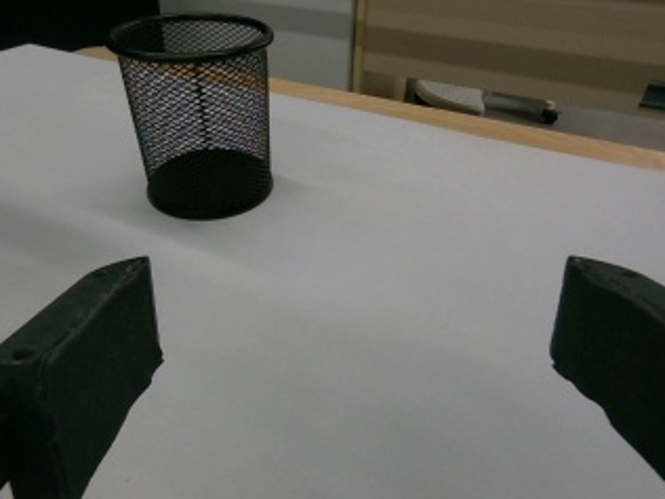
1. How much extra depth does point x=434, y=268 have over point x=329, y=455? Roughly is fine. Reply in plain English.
That's about 3 inches.
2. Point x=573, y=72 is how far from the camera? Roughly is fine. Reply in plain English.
Roughly 49 inches from the viewpoint.
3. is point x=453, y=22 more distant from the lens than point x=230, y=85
Yep
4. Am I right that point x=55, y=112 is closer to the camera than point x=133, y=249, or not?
Nope
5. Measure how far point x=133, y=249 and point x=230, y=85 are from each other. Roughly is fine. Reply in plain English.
Somewhere around 4 inches.
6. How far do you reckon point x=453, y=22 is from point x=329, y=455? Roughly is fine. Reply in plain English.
The distance is about 55 inches.
